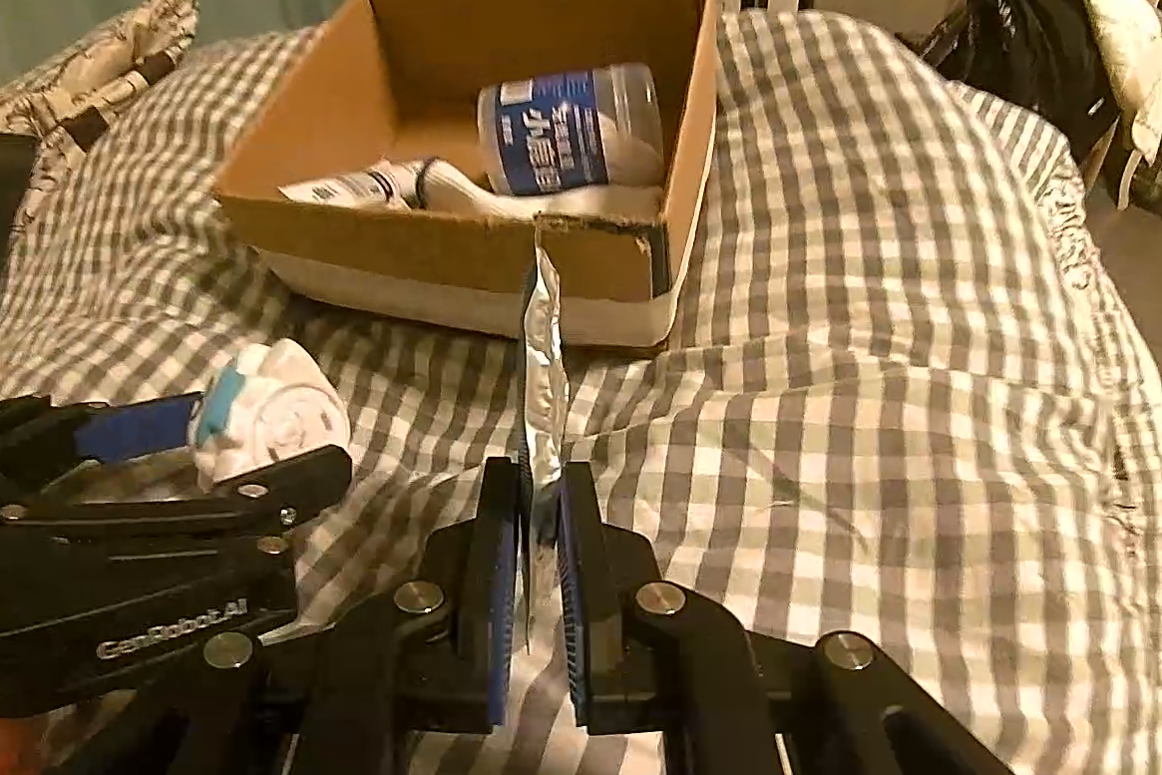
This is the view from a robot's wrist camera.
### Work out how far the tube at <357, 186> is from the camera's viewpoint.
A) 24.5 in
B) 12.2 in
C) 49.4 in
B

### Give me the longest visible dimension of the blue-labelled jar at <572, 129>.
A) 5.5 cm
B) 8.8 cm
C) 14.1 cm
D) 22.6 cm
B

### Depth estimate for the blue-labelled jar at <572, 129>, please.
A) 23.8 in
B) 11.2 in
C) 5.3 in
B

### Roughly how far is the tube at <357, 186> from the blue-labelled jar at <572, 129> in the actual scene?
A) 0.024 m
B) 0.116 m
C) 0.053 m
B

